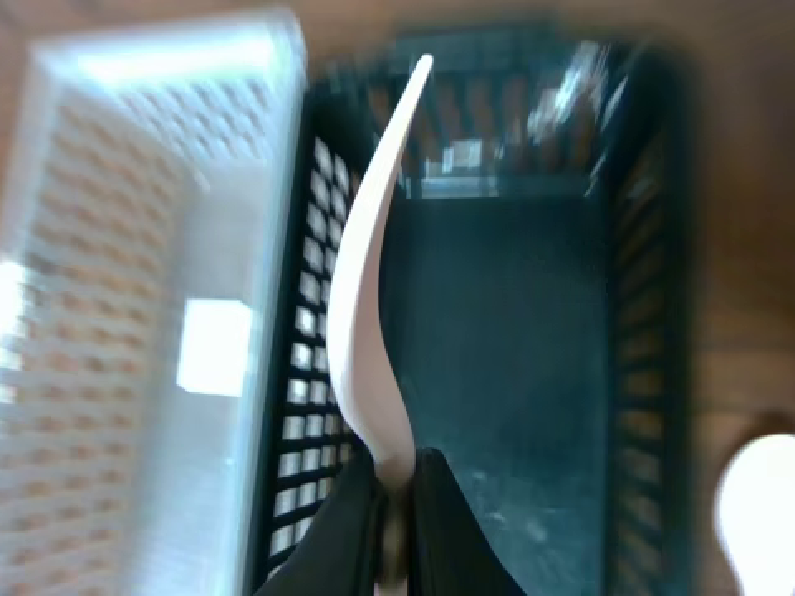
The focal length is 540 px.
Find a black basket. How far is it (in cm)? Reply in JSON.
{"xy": [537, 255], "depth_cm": 21.8}
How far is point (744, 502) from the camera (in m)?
0.192
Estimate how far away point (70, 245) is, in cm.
24.1
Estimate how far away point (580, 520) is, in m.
0.198
